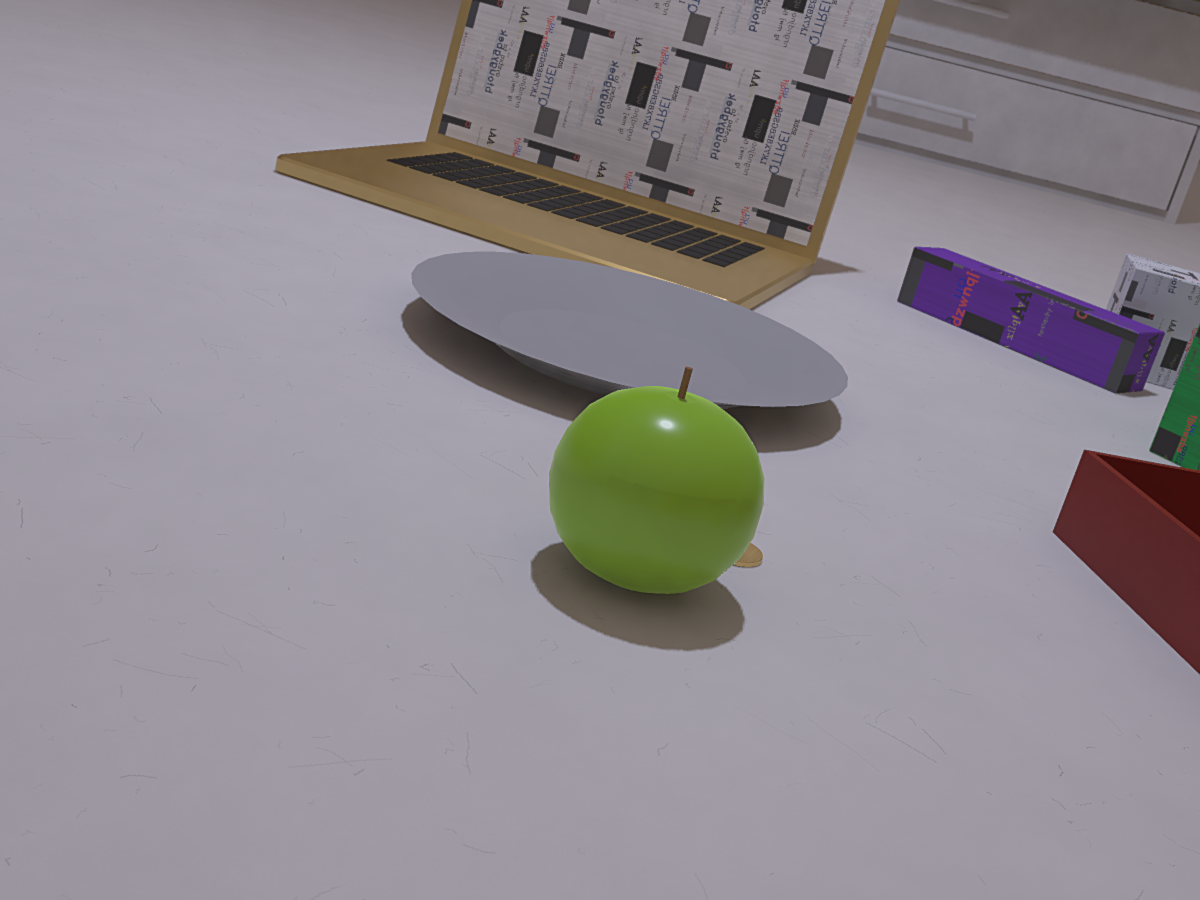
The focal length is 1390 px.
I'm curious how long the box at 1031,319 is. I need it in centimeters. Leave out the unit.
18.6
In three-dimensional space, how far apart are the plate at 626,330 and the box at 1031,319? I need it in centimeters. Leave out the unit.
34.6
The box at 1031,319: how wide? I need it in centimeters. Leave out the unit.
4.8
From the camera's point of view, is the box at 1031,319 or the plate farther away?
box
